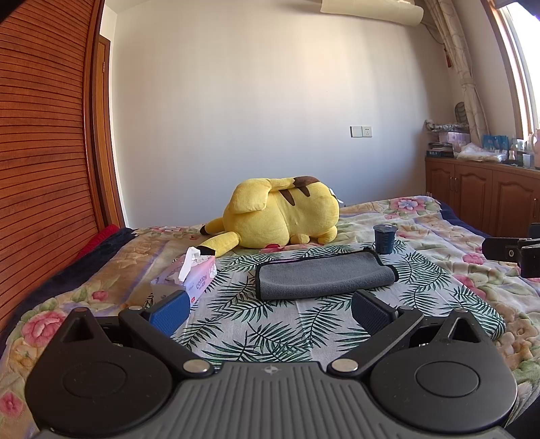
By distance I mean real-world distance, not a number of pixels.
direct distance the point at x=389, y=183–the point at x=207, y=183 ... 1.404 m.
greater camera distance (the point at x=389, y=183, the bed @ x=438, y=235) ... The point at x=389, y=183.
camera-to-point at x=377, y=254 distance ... 0.639 m.
